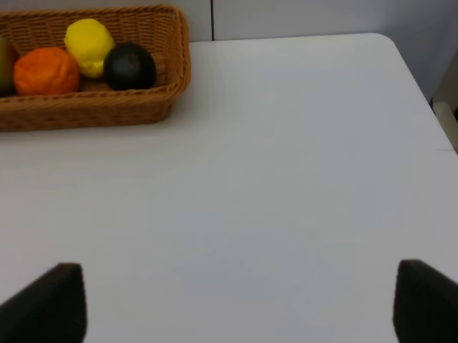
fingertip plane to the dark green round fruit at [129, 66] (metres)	0.423
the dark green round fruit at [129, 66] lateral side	left
